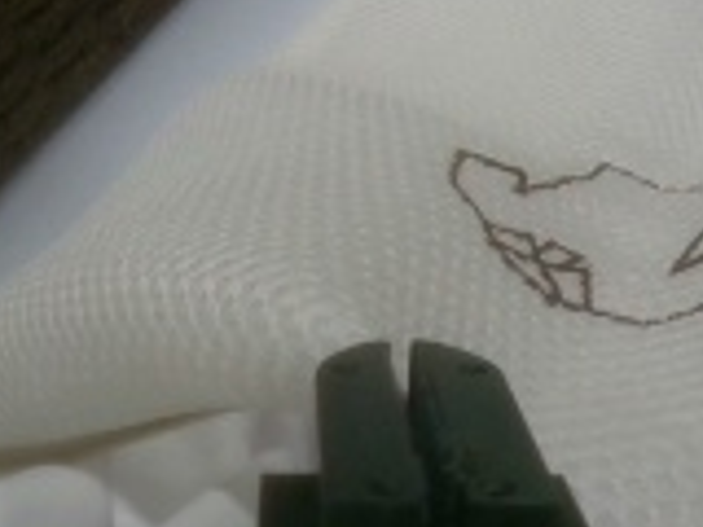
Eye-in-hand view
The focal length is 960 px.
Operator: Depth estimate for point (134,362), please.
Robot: 15.5 cm
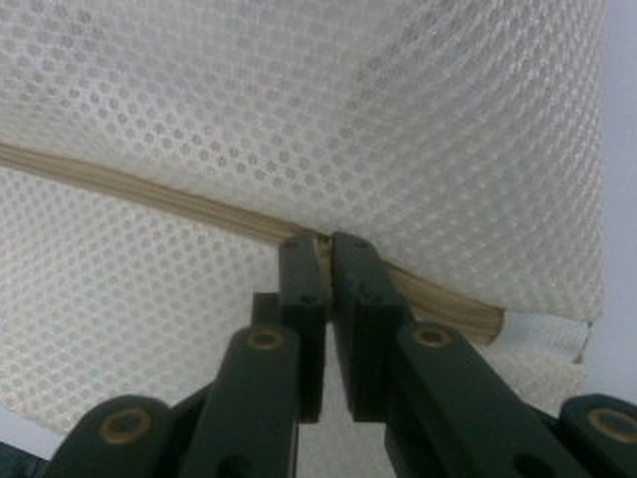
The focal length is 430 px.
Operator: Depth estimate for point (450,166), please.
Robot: 10.6 cm
